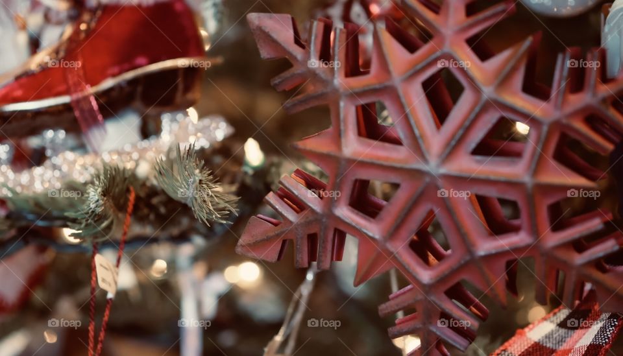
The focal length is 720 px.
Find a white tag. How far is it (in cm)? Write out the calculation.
Location: (106, 275)
Edge pixels: (98, 253), (112, 297)
Size in the image = sqrt((112 - 98)^2 + (297 - 253)^2) = 46 px
Actual size: about 2.5 cm
Distance = focal length * actual size / size in the image = 720 * 2.5 / 46 = 39.1 cm
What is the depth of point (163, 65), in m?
0.468
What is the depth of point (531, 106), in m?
0.289
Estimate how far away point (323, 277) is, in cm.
49.6
